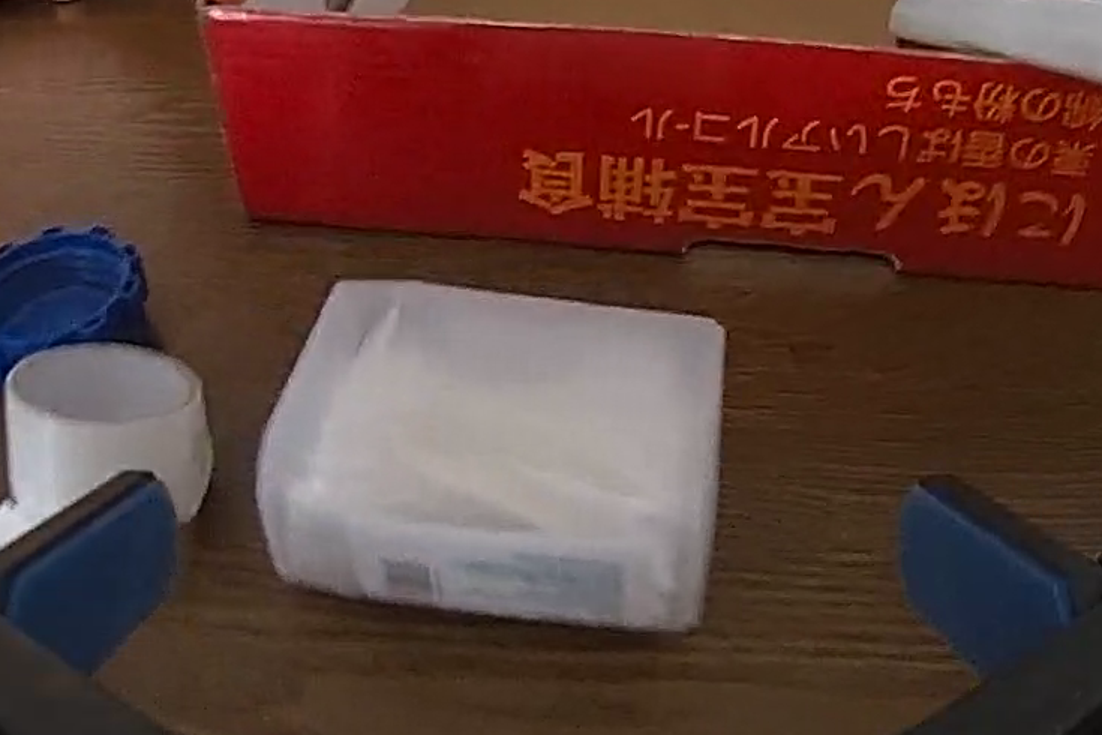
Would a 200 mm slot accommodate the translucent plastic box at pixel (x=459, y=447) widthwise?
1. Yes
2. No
1. Yes
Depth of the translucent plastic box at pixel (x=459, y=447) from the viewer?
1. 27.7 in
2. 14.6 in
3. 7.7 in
3. 7.7 in
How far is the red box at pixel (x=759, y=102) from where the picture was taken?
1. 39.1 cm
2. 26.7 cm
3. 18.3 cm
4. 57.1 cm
2. 26.7 cm
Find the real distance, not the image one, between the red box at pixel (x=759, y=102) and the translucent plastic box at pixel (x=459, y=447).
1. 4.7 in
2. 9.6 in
1. 4.7 in
